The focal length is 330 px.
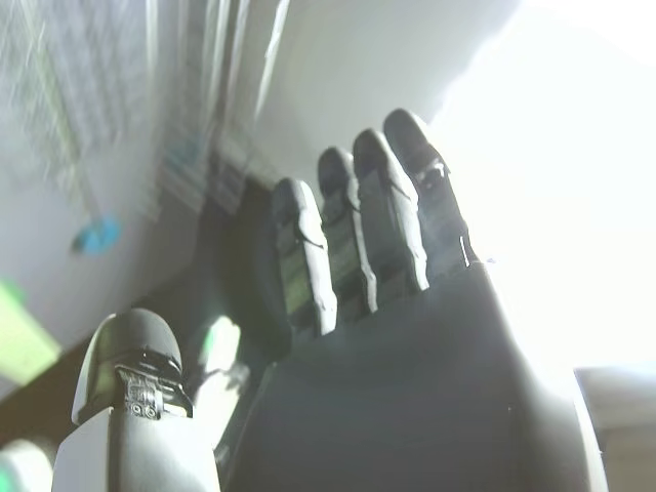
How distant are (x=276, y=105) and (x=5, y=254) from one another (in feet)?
1.164

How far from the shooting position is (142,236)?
536 millimetres

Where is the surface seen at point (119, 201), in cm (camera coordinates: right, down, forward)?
(-29.8, -7.0, 43.4)

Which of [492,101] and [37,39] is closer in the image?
[37,39]

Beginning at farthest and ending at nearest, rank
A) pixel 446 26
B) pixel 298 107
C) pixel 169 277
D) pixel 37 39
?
pixel 169 277 → pixel 298 107 → pixel 446 26 → pixel 37 39

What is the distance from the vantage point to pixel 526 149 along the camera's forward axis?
1.279 ft

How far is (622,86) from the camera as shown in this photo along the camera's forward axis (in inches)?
12.54

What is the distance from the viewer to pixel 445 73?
36.0cm

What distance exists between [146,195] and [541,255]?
58.0 centimetres

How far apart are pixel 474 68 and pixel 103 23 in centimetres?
34.4

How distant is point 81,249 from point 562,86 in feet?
1.974

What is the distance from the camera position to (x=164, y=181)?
1.586ft

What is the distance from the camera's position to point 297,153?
50.2 centimetres

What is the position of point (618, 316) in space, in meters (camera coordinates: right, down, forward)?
(0.435, 0.098, 0.527)

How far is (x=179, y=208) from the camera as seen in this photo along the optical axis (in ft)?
1.860

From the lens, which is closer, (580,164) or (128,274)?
(580,164)

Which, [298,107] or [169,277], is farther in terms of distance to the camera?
[169,277]

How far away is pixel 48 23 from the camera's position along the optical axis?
0.233m

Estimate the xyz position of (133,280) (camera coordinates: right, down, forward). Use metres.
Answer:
(-0.394, 0.047, 0.613)

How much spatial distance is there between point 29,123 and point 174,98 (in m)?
0.153

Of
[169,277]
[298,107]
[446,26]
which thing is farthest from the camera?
[169,277]

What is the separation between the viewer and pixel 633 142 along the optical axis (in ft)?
1.148

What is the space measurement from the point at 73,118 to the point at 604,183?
1.859 ft
